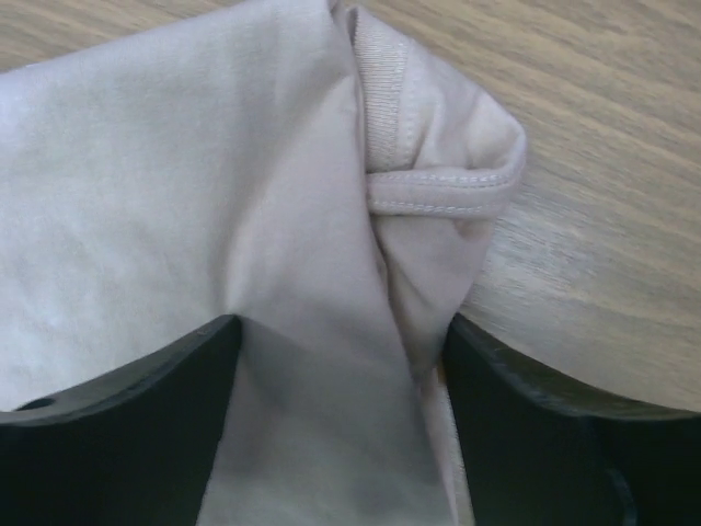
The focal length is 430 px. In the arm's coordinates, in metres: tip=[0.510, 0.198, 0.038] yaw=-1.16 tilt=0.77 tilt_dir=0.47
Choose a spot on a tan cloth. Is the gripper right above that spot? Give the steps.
Tan cloth: at (268, 161)
Going straight down, the gripper lands at: (337, 322)
Gap right in the picture ≈ -0.018 m
Gap up in the picture ≈ 0.052 m
Picture right, in the arm's axes = (cos(yaw), sin(yaw)) = (cos(-1.16), sin(-1.16)) = (0.399, -0.917)
Picture up, in the arm's axes = (-sin(yaw), cos(yaw)) = (0.917, 0.399)
Move = gap right × picture right + gap up × picture up = -0.018 × (0.399, -0.917) + 0.052 × (0.917, 0.399) = (0.041, 0.037) m
New position = tip + move = (0.510, 0.198) + (0.041, 0.037) = (0.551, 0.235) m
Distance to move = √(0.041² + 0.037²) = 0.055 m
Lined up (within 0.02 m)? 0.055 ≥ 0.02, so no
